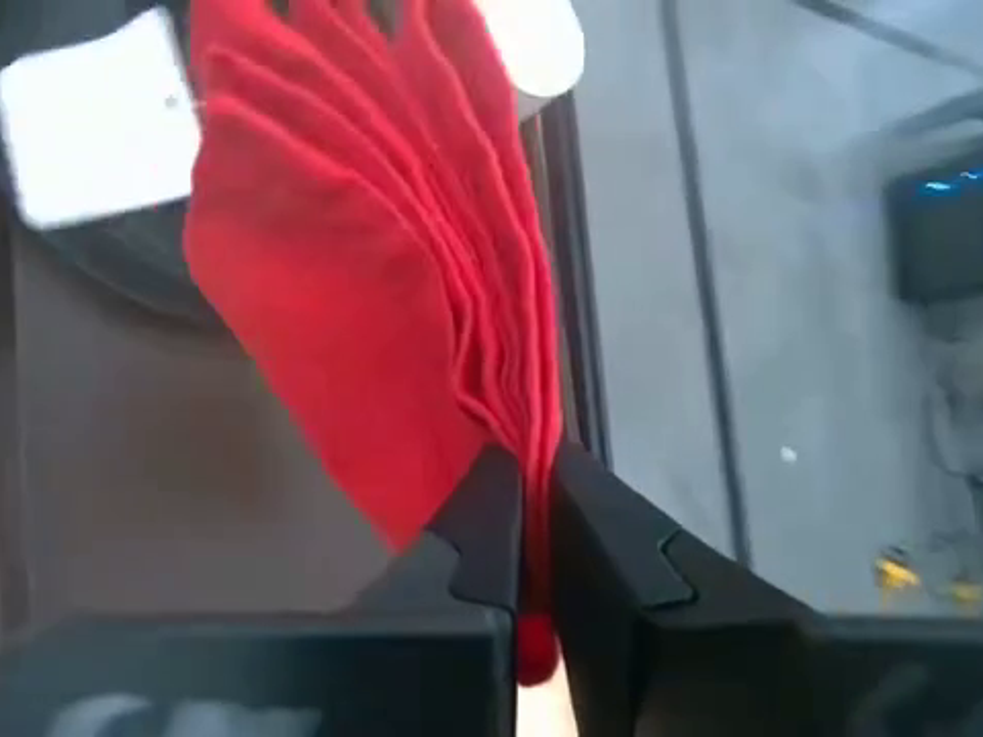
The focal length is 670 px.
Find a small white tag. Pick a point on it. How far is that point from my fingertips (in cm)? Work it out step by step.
Where the fingertips would meet: pixel (513, 479), depth ≈ 10.9 cm
Small white tag: pixel (91, 99), depth ≈ 34.9 cm
Forward = object depth - fingertip depth = 34.9 - 10.9 = 24.0 cm
Right of the fingertips ≈ -19.9 cm
Down from the fingertips ≈ -15.9 cm
Straight-line distance = √(forward² + right² + down²) = √(24.0² + (-19.9)² + (-15.9)²) = 35.0 cm
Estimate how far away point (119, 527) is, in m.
0.337
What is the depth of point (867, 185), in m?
2.297
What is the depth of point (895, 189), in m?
2.341
